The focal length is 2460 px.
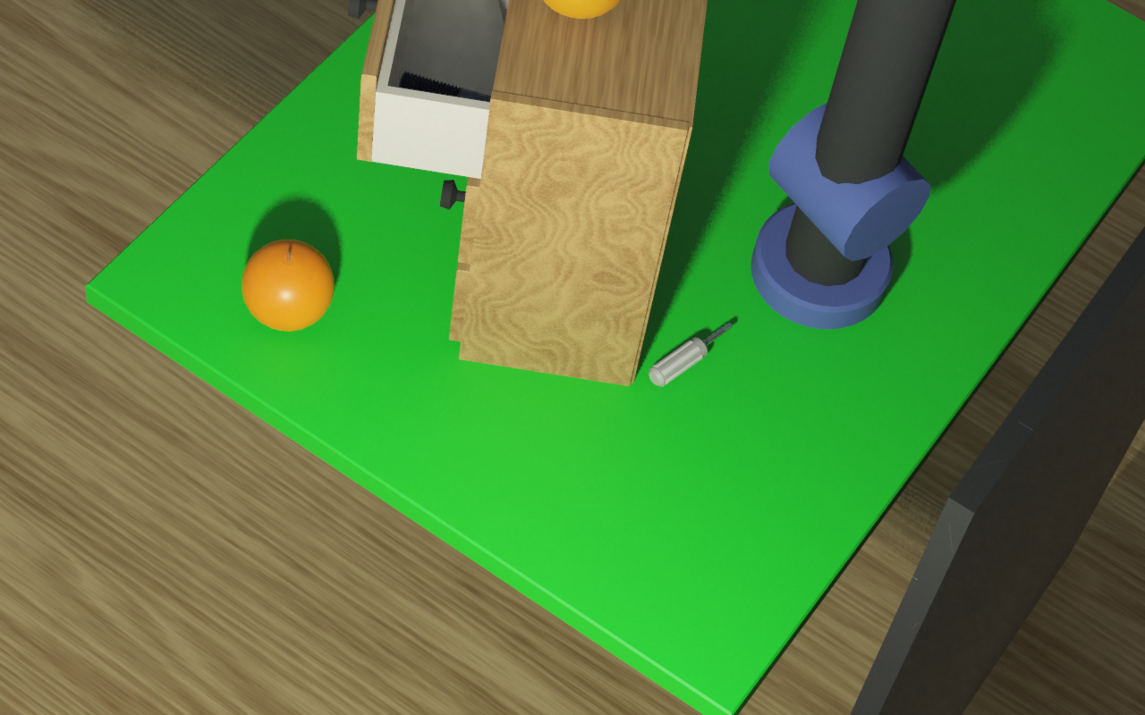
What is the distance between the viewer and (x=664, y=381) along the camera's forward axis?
7.275ft

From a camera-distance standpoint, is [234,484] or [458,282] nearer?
[458,282]

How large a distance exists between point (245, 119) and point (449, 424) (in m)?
1.456

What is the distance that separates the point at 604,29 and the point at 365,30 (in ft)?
1.682

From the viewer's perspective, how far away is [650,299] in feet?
6.967

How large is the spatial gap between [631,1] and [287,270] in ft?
1.326

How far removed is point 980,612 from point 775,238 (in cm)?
39.9

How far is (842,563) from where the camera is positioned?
2148mm

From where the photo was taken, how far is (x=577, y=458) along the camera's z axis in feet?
7.150

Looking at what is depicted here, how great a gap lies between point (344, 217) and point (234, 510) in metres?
0.960

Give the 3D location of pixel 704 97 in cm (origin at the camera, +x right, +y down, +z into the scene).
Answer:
(13.0, -25.7, 243.0)

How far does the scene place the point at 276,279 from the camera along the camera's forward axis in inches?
85.24

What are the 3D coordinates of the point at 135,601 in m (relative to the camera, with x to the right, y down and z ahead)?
(-0.548, 0.307, 3.086)

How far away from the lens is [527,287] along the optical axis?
2123mm

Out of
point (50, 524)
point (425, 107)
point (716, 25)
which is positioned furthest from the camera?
point (50, 524)

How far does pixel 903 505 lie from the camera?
3288mm

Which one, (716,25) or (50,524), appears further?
(50,524)

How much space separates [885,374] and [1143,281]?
49.2 cm

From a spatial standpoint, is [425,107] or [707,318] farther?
[707,318]

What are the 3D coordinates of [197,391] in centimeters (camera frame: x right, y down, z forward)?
(-49.9, 4.5, 327.0)

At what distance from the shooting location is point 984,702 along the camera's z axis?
3134 mm

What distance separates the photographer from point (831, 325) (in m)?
2.278

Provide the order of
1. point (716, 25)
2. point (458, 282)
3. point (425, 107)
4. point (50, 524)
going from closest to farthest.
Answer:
1. point (425, 107)
2. point (458, 282)
3. point (716, 25)
4. point (50, 524)
